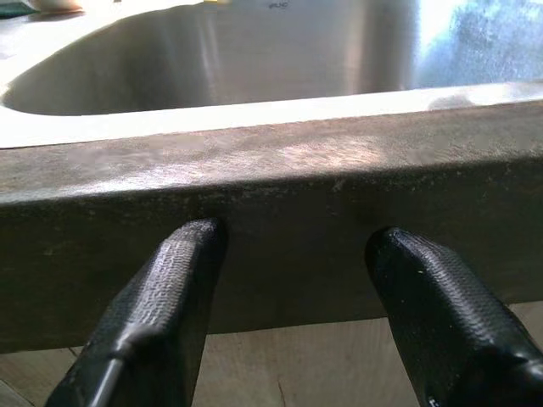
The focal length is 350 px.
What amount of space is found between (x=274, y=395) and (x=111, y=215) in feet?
0.614

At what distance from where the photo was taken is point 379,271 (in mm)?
99

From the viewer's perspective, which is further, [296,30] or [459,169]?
[296,30]

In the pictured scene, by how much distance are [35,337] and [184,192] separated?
97 mm

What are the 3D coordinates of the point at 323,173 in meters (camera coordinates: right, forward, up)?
(0.014, 0.097, 0.008)

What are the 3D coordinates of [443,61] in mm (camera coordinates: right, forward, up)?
(221, 450, 184)

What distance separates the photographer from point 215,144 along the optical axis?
114mm

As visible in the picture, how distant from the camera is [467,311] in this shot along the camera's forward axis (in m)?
0.062

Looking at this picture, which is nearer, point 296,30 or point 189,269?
point 189,269

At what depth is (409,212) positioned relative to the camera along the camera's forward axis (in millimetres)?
103

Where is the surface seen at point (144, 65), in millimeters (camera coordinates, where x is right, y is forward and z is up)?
(-169, 441, 175)

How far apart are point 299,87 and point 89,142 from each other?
0.487 m

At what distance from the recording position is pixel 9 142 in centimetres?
12.7

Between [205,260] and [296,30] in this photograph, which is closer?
[205,260]

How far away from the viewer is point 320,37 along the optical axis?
0.526m

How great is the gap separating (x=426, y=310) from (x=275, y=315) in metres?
0.072

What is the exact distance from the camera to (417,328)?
75mm

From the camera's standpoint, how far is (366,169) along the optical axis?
0.097 meters

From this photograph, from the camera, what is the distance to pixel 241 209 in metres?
0.099

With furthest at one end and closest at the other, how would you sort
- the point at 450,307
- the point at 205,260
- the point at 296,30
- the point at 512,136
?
the point at 296,30 → the point at 512,136 → the point at 205,260 → the point at 450,307

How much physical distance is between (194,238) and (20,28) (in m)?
0.454

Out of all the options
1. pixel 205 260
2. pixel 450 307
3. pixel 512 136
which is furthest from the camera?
pixel 512 136

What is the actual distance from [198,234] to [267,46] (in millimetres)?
506
